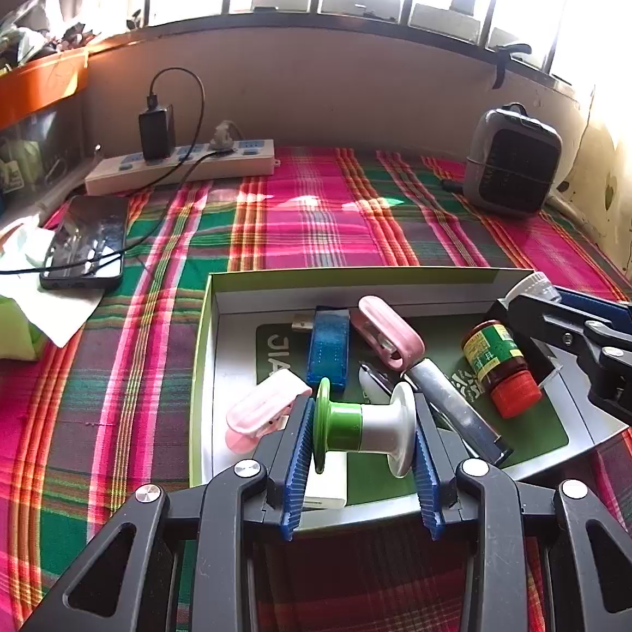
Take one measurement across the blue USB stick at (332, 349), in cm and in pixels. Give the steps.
Real span ≈ 2.2 cm
Edges: (309, 347), (349, 351)
Span in pixels = sqrt((349 - 309)^2 + (351 - 347)^2) = 40 px
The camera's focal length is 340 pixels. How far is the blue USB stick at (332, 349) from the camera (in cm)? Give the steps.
Distance from the camera = focal length * real span / span in pixels = 340 * 2.2 / 40 = 18.7 cm
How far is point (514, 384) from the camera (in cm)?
17.4
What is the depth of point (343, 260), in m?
0.272
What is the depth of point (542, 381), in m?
0.190
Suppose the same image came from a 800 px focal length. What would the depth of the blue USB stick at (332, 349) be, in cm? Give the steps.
Distance from the camera = focal length * real span / span in pixels = 800 * 2.2 / 40 = 44.0 cm
